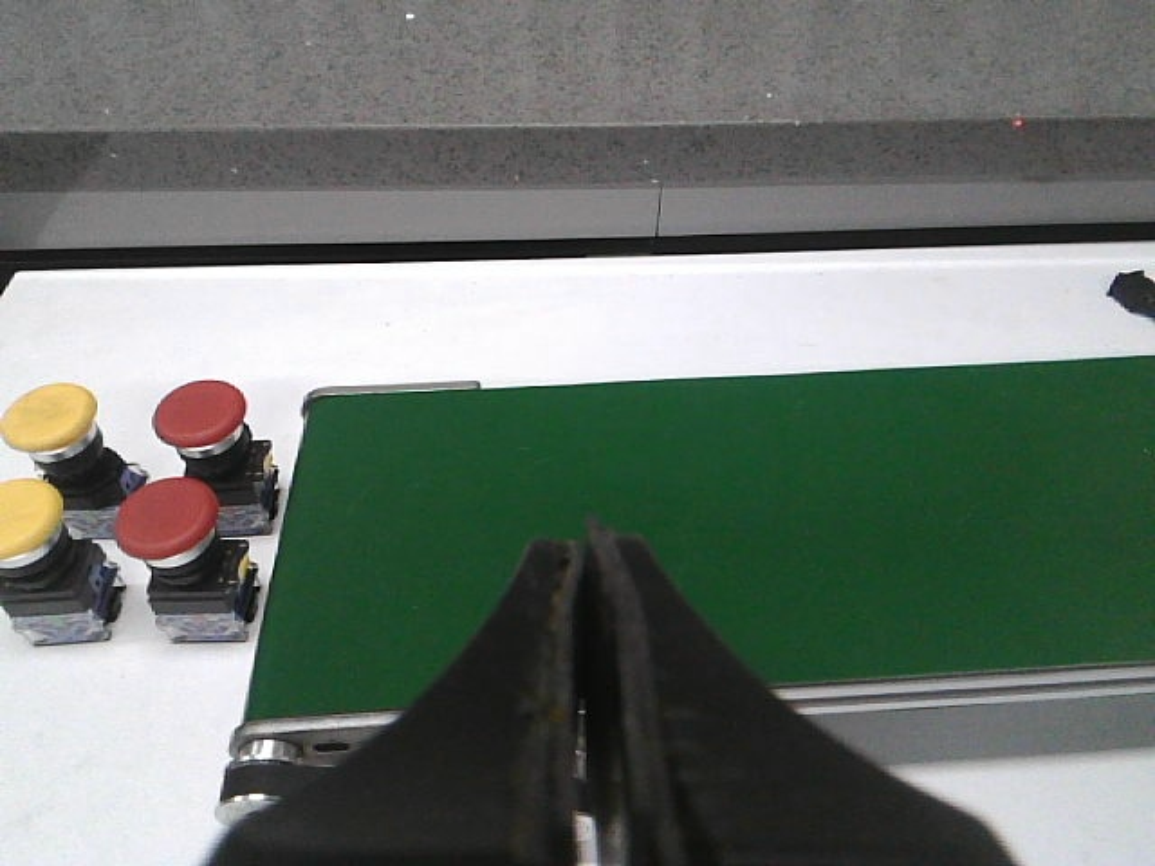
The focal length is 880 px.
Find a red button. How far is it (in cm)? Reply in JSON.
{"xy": [203, 414], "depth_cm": 37.7}
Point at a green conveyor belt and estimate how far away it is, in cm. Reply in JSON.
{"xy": [876, 524], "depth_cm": 34.6}
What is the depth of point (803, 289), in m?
0.55
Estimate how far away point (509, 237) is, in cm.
57.5
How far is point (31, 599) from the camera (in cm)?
35.7
